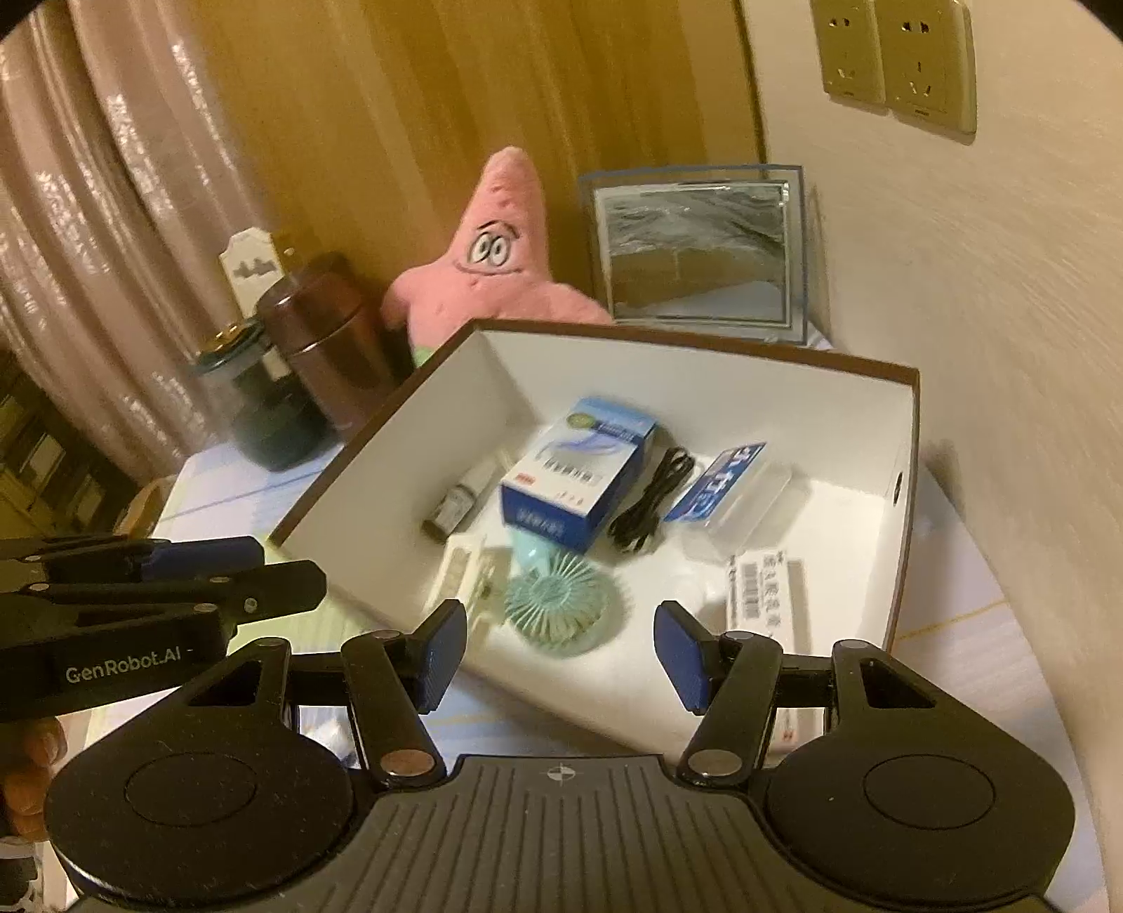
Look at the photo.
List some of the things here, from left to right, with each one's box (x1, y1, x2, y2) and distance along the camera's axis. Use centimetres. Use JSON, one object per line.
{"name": "dark glass jar", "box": [194, 318, 331, 471], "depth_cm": 51.5}
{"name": "brown cylindrical container", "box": [256, 254, 396, 440], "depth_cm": 44.4}
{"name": "white open box", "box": [272, 322, 919, 758], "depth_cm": 30.2}
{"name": "pink starfish plush toy", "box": [382, 147, 611, 365], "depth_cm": 43.5}
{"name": "small brown bottle", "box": [422, 456, 497, 544], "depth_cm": 41.9}
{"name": "blue and white box", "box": [500, 398, 656, 552], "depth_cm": 34.1}
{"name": "glass photo frame", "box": [580, 164, 808, 344], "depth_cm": 43.7}
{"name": "black coiled cable", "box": [608, 447, 695, 552], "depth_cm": 35.5}

